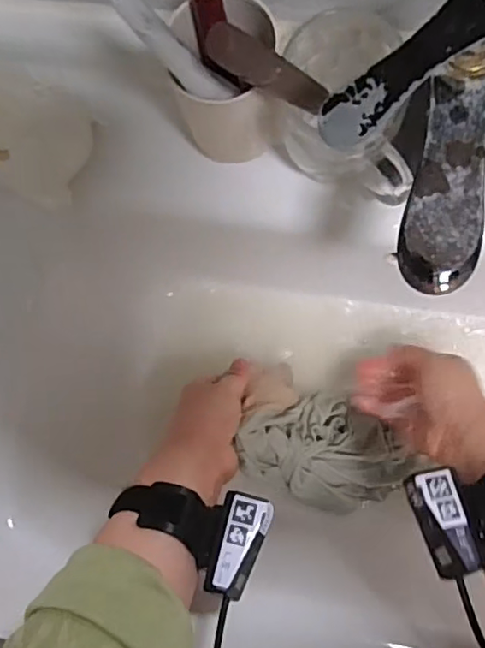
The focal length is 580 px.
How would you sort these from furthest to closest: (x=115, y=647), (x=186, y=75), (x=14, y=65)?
(x=14, y=65), (x=186, y=75), (x=115, y=647)

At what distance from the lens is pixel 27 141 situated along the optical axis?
1.460 ft

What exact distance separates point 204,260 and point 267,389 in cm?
13.7

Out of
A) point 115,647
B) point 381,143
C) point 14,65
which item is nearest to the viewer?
point 115,647

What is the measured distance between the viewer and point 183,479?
0.40 m

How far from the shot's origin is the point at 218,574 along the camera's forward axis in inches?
14.19

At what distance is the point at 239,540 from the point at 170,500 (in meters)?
0.06

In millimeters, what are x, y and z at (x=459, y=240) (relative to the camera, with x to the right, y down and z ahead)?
(110, -40, 301)

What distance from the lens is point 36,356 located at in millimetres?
491

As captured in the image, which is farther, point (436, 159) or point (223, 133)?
point (223, 133)

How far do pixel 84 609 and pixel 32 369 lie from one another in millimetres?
237

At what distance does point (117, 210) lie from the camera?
502 millimetres

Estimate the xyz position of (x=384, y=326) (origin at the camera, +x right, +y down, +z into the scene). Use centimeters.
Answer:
(13.7, 0.4, 56.4)

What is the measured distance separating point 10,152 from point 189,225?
0.504 ft

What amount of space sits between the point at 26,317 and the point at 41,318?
0.038 feet

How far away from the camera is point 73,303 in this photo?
0.51 m

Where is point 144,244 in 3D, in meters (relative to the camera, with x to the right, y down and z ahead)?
(-0.086, -0.068, 0.528)

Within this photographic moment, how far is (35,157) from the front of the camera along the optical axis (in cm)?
45.0

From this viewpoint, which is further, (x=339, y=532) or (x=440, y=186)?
(x=339, y=532)

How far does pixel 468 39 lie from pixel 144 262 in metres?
0.32

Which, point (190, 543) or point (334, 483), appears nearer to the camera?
point (190, 543)

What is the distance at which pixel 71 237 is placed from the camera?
0.49 metres

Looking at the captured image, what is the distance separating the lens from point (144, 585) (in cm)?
32.5
